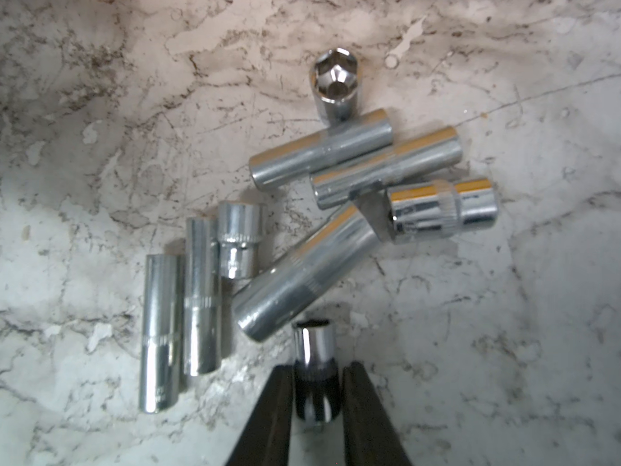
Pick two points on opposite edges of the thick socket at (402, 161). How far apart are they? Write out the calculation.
Physical size ≈ 4.9 cm
Opposite edges: (314, 193), (460, 141)
Size in pixels = sqrt((460 - 314)^2 + (193 - 141)^2) = 155 px
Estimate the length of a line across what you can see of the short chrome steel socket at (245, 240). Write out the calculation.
Physical size ≈ 1.4 cm
Opposite edges: (218, 240), (261, 240)
Size in pixels = 261 - 218 = 43 px
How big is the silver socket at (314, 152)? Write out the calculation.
Physical size ≈ 4.9 cm
Opposite edges: (251, 176), (390, 124)
Size in pixels = sqrt((390 - 251)^2 + (176 - 124)^2) = 148 px
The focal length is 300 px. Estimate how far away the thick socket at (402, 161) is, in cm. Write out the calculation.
Distance = focal length * physical size / size in pixels = 300 * 4.9 / 155 = 9.5 cm
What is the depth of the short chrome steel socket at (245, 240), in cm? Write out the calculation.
Distance = focal length * physical size / size in pixels = 300 * 1.4 / 43 = 9.8 cm
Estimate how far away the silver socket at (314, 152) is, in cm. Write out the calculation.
Distance = focal length * physical size / size in pixels = 300 * 4.9 / 148 = 9.9 cm
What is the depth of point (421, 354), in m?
0.10
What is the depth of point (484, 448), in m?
0.09
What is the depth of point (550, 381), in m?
0.09
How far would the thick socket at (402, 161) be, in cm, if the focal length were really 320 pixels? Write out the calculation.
Distance = focal length * physical size / size in pixels = 320 * 4.9 / 155 = 10.1 cm
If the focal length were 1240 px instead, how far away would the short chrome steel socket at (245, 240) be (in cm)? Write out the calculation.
Distance = focal length * physical size / size in pixels = 1240 * 1.4 / 43 = 40.4 cm
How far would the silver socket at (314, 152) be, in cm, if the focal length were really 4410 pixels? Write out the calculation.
Distance = focal length * physical size / size in pixels = 4410 * 4.9 / 148 = 146.0 cm
